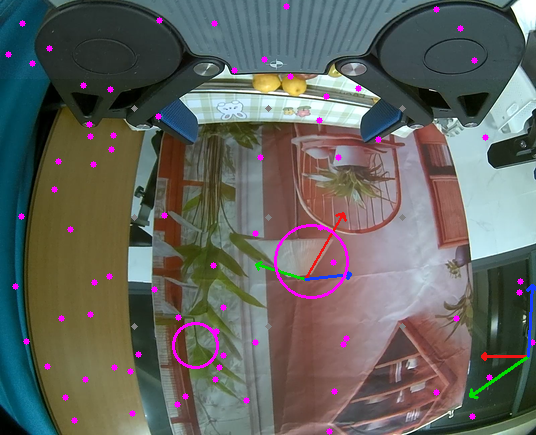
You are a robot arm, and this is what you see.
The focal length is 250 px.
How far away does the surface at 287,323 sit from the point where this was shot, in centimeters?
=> 74
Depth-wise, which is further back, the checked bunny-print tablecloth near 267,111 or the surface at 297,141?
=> surface at 297,141
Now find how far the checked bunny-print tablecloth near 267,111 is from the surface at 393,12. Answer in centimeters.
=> 68
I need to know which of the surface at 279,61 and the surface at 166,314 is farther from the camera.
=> surface at 166,314
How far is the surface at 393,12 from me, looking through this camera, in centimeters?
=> 4
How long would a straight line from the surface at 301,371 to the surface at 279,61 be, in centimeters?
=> 88
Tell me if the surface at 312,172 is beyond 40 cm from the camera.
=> Yes.
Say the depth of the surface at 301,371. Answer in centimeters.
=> 69
